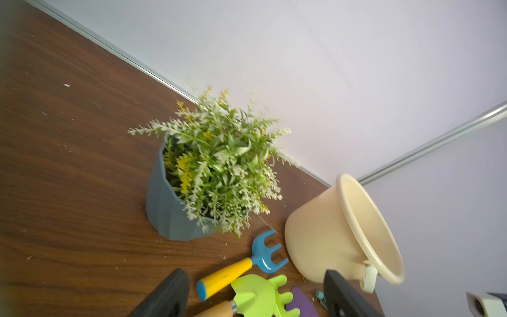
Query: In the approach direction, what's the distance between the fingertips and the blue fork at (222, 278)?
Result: Still 11.4 cm.
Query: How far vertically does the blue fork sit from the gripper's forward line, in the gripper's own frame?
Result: Moving 17.5 cm down aligns it.
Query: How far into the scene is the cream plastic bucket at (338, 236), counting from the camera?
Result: It's 33.1 cm away.
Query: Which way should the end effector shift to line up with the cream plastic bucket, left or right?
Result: Right.
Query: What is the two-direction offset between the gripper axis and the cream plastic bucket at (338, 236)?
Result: It's 15.9 cm right and 16.3 cm down in the gripper's frame.
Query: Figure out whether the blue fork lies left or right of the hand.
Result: That's left.
